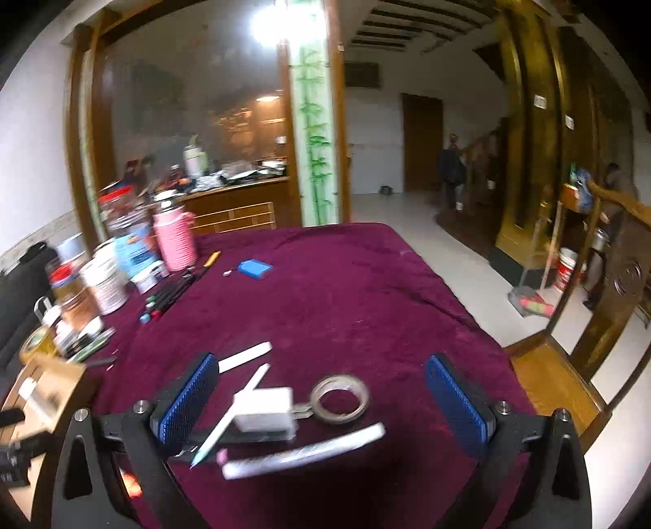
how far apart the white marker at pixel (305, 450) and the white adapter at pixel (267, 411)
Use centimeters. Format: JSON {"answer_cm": 4.8}
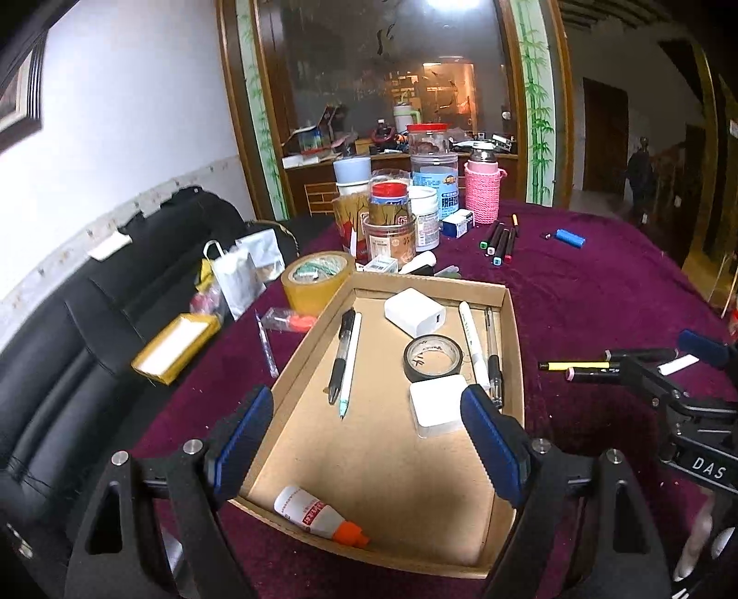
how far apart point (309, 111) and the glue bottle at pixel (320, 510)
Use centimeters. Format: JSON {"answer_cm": 174.1}
